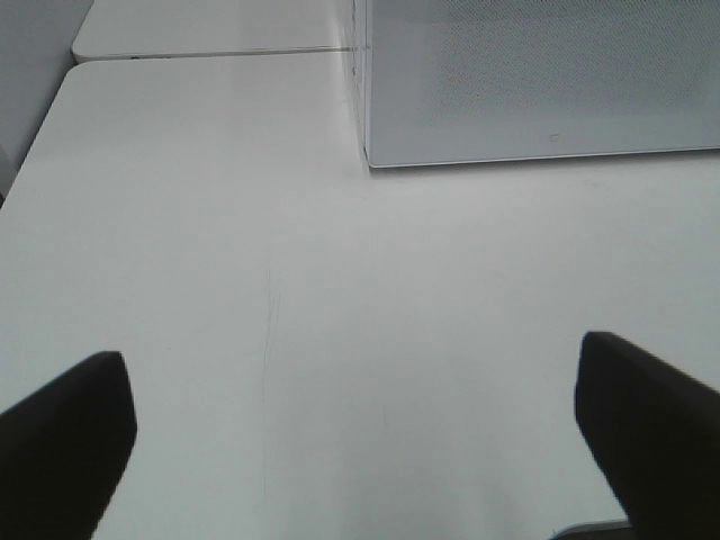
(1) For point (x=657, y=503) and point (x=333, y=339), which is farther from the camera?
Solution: Point (x=333, y=339)
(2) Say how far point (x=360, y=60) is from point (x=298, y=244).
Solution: 6.7 inches
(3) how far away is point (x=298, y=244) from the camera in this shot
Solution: 19.6 inches
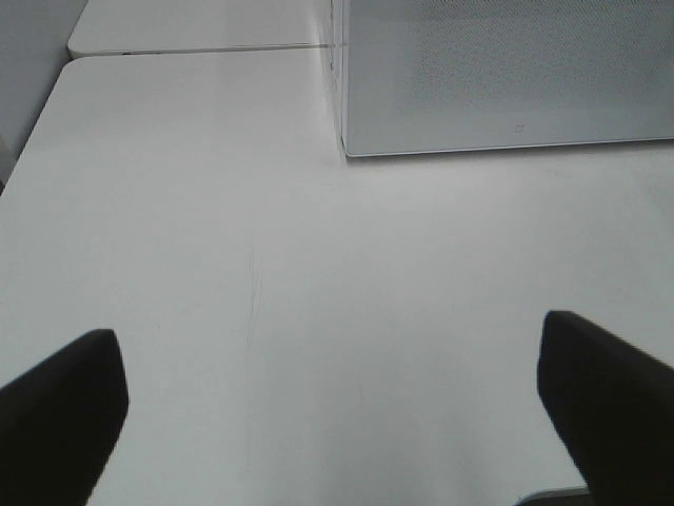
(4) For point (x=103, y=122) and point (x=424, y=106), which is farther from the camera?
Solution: Point (x=103, y=122)
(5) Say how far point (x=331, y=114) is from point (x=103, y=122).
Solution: 10.2 inches
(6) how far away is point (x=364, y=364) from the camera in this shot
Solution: 15.6 inches
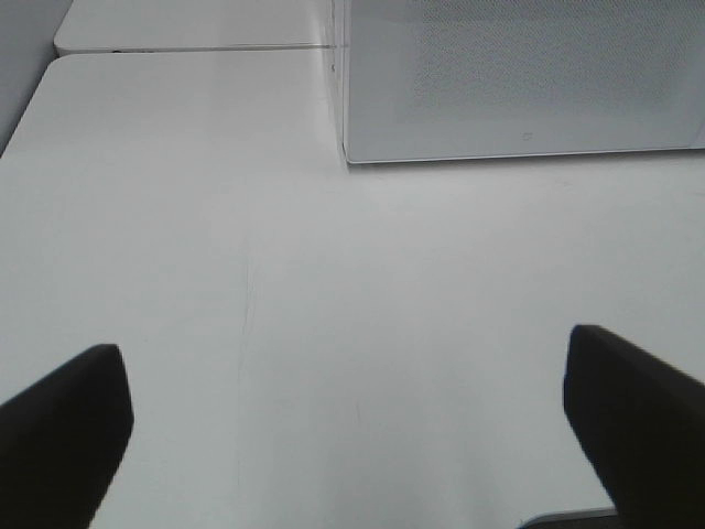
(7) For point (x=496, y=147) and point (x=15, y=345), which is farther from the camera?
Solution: Point (x=496, y=147)
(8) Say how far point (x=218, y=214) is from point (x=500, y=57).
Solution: 11.4 inches
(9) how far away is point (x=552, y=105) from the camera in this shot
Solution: 20.2 inches
